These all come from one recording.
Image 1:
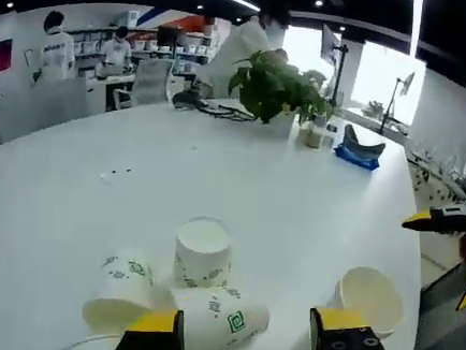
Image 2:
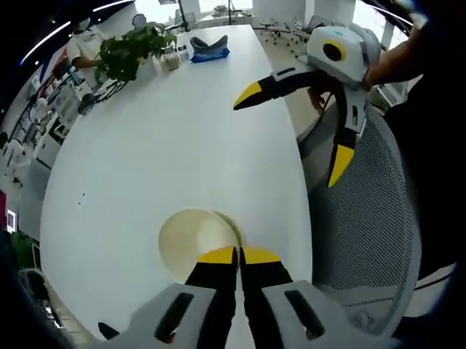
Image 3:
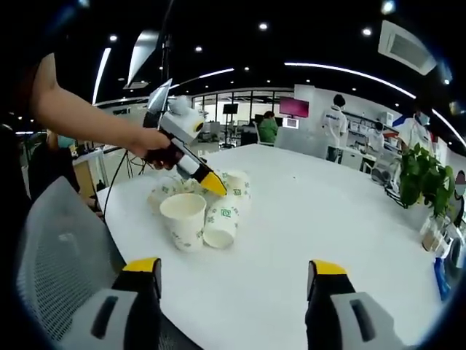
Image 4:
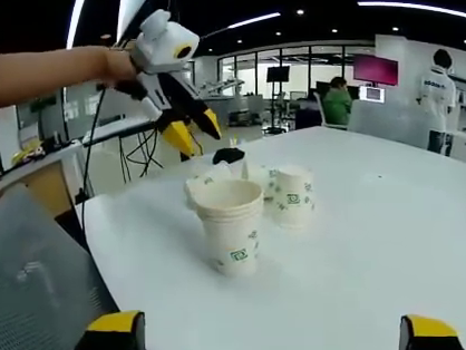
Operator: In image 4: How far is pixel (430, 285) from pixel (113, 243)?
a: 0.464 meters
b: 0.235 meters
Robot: a: 0.464 meters
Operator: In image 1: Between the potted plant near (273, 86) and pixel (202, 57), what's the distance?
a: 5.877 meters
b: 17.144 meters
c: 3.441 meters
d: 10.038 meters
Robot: a: 5.877 meters
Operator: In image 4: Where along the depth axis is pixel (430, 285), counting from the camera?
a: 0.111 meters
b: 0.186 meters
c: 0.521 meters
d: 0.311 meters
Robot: b: 0.186 meters
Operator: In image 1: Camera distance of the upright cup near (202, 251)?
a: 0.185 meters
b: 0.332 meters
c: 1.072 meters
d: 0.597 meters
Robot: a: 0.185 meters
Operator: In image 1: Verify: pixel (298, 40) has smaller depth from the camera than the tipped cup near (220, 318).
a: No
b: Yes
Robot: a: No
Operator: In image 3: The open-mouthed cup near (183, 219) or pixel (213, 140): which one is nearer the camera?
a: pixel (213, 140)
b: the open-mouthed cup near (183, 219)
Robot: b: the open-mouthed cup near (183, 219)
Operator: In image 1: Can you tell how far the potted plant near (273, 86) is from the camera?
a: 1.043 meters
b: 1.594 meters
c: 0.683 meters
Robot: c: 0.683 meters
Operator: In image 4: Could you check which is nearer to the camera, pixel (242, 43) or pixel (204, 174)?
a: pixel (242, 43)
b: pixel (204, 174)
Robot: b: pixel (204, 174)
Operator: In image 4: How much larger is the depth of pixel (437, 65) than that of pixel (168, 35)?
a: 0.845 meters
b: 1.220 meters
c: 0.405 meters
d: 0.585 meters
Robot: b: 1.220 meters
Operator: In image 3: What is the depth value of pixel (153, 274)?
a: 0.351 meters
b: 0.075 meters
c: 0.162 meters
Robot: b: 0.075 meters
